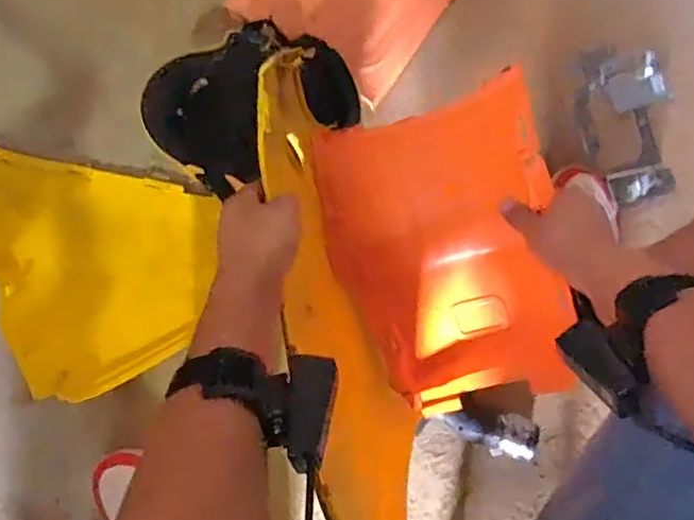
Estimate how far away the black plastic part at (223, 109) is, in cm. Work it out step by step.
Edges: (161, 150), (335, 49)
Actual span ≈ 25.8 cm
Apparent span = sqrt((335 - 161)^2 + (150 - 49)^2) = 201 px
Focal length ≈ 620 px
Distance from the camera = focal length * actual span / apparent span = 620 * 25.8 / 201 = 79.6 cm
